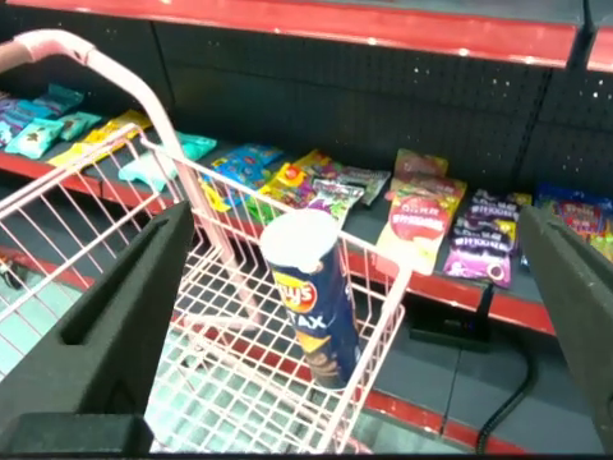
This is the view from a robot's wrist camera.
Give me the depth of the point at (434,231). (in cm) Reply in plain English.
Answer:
About 73.4 cm.
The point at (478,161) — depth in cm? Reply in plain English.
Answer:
Approximately 83.9 cm.
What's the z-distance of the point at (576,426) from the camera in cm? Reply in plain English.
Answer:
It's about 87.0 cm away.
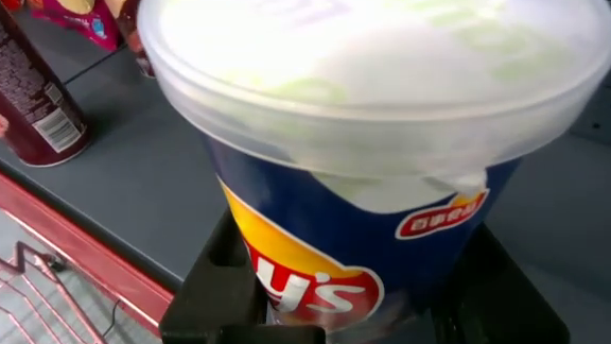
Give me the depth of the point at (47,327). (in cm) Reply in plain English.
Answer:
About 108.8 cm.
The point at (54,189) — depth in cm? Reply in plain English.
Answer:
Approximately 29.7 cm.
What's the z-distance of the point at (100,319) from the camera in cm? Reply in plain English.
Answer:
It's about 110.6 cm away.
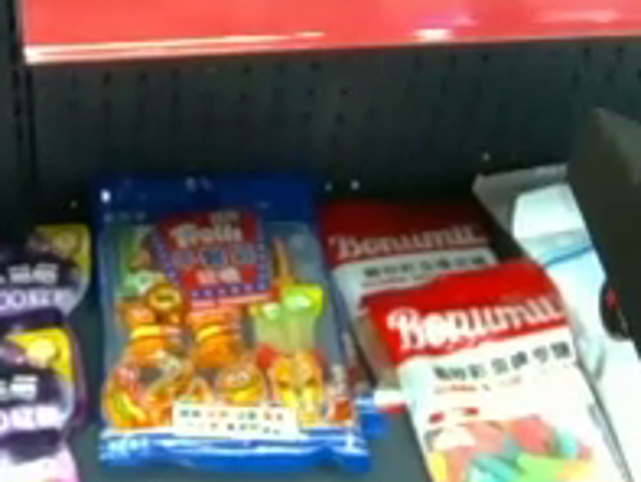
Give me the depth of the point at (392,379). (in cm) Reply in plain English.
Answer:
About 70.1 cm.
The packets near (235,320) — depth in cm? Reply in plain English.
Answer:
Approximately 69.7 cm.
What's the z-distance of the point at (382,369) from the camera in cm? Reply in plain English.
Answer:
It's about 70.6 cm away.
